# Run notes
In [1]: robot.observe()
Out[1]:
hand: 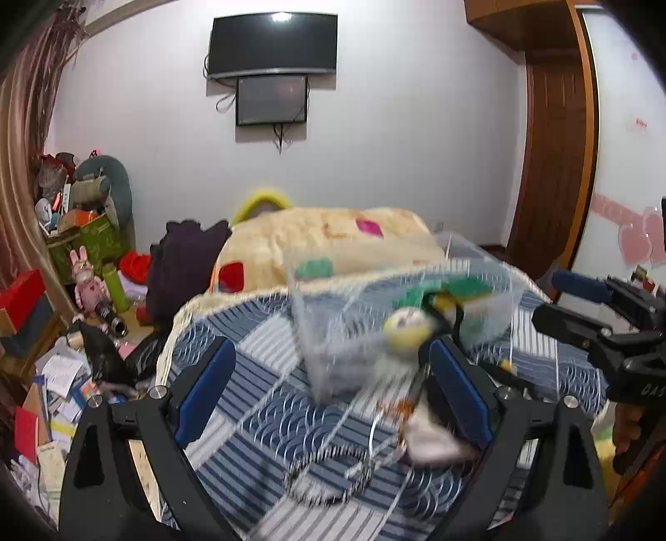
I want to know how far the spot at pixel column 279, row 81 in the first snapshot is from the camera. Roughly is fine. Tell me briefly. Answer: Somewhere near 1.1 m.
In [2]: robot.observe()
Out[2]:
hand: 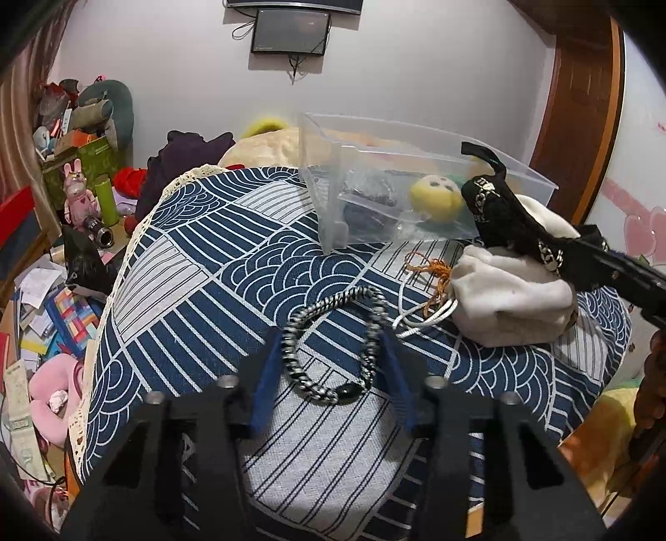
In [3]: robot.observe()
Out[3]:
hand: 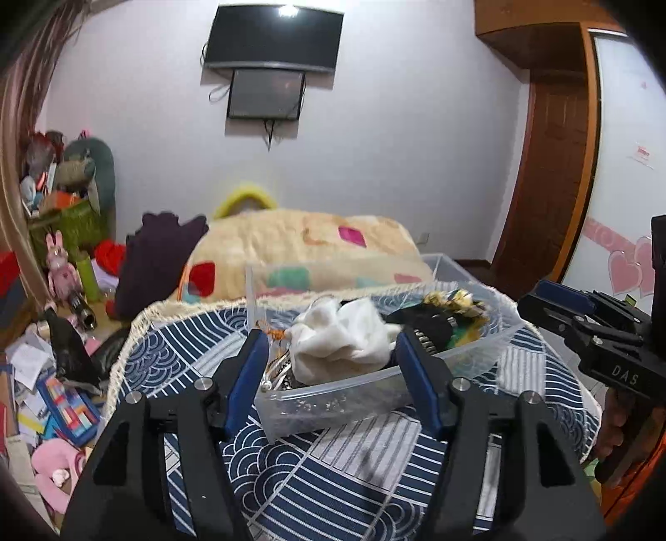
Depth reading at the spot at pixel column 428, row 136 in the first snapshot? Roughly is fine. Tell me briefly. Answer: 1.5 m.
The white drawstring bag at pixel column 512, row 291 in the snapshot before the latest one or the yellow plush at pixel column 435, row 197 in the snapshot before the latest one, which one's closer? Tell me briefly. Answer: The white drawstring bag, I think.
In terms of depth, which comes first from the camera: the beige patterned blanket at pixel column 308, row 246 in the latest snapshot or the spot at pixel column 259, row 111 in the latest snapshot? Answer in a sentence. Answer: The beige patterned blanket at pixel column 308, row 246 in the latest snapshot is the nearer one.
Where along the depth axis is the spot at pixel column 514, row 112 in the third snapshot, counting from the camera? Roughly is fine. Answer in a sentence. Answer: It's 1.5 m away.
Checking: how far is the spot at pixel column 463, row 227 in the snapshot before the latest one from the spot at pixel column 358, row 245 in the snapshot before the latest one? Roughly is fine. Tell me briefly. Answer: Somewhere around 0.1 m.
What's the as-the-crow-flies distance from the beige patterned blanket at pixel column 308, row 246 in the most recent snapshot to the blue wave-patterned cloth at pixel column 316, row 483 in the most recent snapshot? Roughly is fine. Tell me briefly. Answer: Around 0.6 m, point to point.
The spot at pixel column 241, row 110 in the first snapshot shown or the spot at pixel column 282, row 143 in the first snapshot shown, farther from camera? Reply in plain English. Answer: Looks like the spot at pixel column 282, row 143 in the first snapshot shown.
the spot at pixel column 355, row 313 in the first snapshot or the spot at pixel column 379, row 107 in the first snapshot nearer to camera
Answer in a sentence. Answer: Pretty sure it's the spot at pixel column 355, row 313 in the first snapshot.
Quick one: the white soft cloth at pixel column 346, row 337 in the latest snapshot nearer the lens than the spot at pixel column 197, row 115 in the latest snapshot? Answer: Yep
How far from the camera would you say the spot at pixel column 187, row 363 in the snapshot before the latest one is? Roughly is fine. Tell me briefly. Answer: About 0.1 m from the camera.
